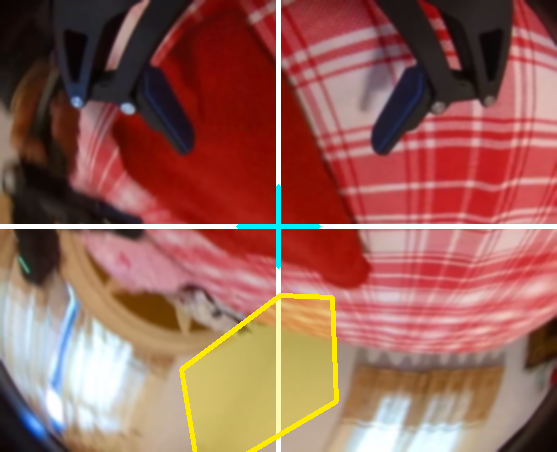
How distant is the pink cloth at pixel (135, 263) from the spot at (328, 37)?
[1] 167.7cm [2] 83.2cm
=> [2]
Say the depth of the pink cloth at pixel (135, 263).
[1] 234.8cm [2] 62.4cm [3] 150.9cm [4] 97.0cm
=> [2]
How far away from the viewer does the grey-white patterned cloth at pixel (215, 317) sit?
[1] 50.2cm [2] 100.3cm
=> [2]
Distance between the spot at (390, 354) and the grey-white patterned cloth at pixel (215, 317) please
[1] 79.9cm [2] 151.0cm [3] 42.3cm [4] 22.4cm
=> [2]
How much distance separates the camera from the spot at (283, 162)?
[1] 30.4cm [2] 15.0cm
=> [2]
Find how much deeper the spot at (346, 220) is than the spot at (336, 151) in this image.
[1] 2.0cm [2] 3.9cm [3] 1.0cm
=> [2]
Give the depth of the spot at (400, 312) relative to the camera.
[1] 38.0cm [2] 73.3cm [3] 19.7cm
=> [1]
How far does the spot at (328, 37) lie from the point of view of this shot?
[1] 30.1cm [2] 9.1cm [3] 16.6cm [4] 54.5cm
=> [2]
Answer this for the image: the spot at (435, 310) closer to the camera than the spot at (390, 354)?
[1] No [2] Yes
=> [2]
